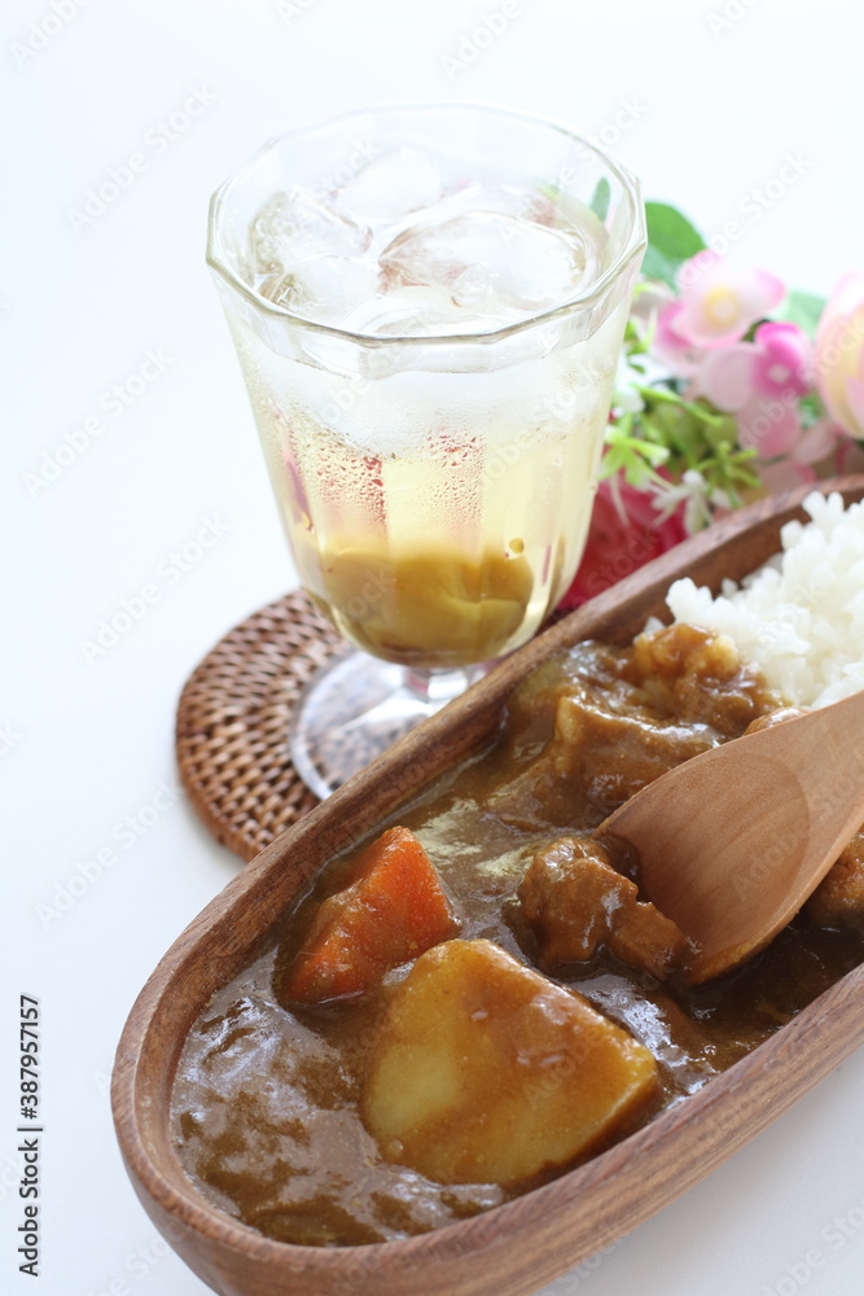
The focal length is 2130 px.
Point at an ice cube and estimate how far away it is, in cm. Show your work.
Position in the image: (491, 261)
Opposite edges: (382, 253), (595, 268)
Size in the image = √((595 - 382)² + (268 - 253)²) = 214 px
Actual size ≈ 3.9 cm
Depth = focal length · actual size / size in the image = 2130 · 3.9 / 214 = 38.8 cm
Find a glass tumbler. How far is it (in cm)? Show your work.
Position in the image: (430, 405)
Opposite edges: (373, 757), (461, 104)
Size in the image = √((461 - 373)² + (757 - 104)²) = 659 px
Actual size ≈ 12.0 cm
Depth = focal length · actual size / size in the image = 2130 · 12.0 / 659 = 38.8 cm
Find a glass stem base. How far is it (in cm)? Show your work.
Position in the image: (364, 714)
Opposite edges: (292, 756), (486, 665)
Size in the image = √((486 - 292)² + (756 - 665)²) = 214 px
Actual size ≈ 4.4 cm
Depth = focal length · actual size / size in the image = 2130 · 4.4 / 214 = 43.8 cm
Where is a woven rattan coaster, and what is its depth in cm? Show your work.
Position in the image: (251, 725)
Opposite edges: (223, 844), (285, 595)
Size in the image = √((285 - 223)² + (844 - 595)²) = 257 px
Actual size ≈ 5.2 cm
Depth = focal length · actual size / size in the image = 2130 · 5.2 / 257 = 43.1 cm
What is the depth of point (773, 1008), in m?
0.333
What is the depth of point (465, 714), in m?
0.373
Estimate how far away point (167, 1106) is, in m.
0.318
